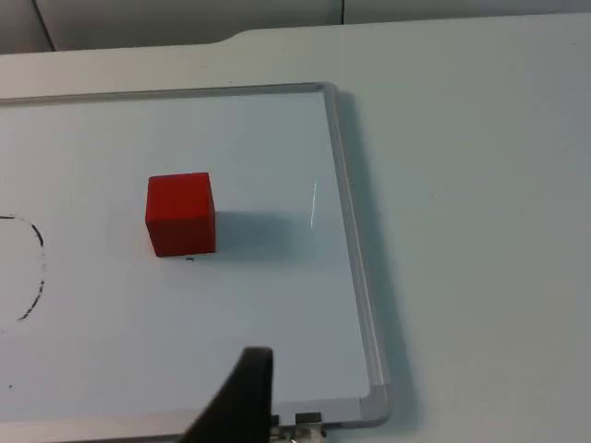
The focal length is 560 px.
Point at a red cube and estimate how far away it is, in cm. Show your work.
Pixel: (179, 207)
Opposite edges: (176, 174), (183, 255)
Apparent size = √((183 - 176)² + (255 - 174)²) = 81 px
Actual size ≈ 6.8 cm
Distance = focal length · actual size / apparent size = 560 · 6.8 / 81 = 47.0 cm
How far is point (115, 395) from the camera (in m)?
0.40
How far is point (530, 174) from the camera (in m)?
0.55
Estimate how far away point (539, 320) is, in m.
0.44
